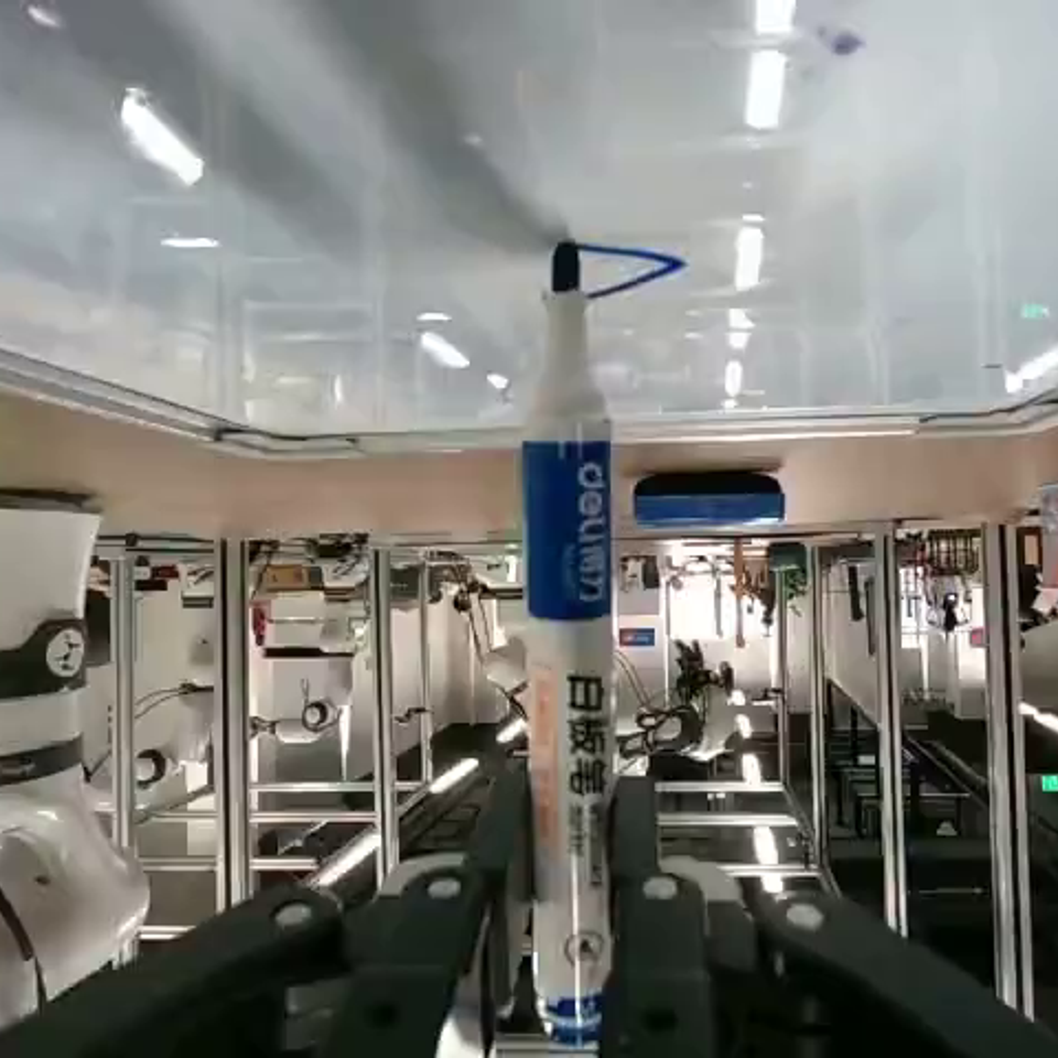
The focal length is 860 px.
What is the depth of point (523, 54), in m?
0.09
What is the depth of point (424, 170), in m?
0.11
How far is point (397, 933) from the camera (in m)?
0.10
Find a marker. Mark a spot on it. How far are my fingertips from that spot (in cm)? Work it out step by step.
Where the fingertips would meet: at (577, 818), depth: about 15.6 cm
Marker: at (567, 424), depth: about 12.2 cm
Forward = object depth - fingertip depth = 12.2 - 15.6 = -3.4 cm
Right of the fingertips: about 0.0 cm
Down from the fingertips: about -6.7 cm
Distance = sqrt(forward^2 + right^2 + down^2) = sqrt((-3.4)^2 + 0.0^2 + (-6.7)^2) = 7.5 cm
